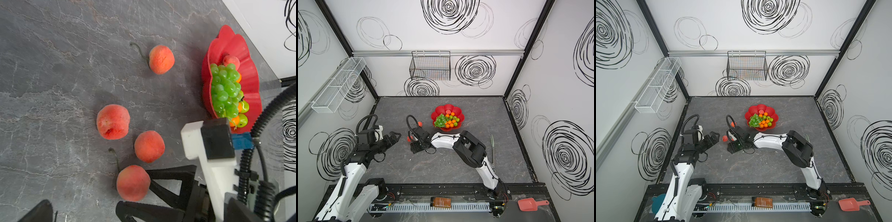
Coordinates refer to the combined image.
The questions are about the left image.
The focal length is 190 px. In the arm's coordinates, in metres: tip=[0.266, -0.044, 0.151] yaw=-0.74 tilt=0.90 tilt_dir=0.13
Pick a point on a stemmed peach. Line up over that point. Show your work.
Stemmed peach: pixel (132, 182)
Where the gripper would land: (54, 171)
Gap right in the picture ≈ 0.083 m
Gap up in the picture ≈ -0.017 m
Picture right, in the arm's axes = (cos(yaw), sin(yaw)) = (cos(-0.74), sin(-0.74)) = (0.738, -0.674)
Picture up, in the arm's axes = (-sin(yaw), cos(yaw)) = (0.674, 0.738)
Move = gap right * picture right + gap up * picture up = 0.083 * (0.738, -0.674) + (-0.017) * (0.674, 0.738) = (0.050, -0.068) m
New position = tip + move = (0.266, -0.044) + (0.050, -0.068) = (0.316, -0.112) m
Length of the move = sqrt(0.050^2 + (-0.068)^2) = 0.084 m
Lined up before the move (within 0.02 m)? 0.084 >= 0.02, so no
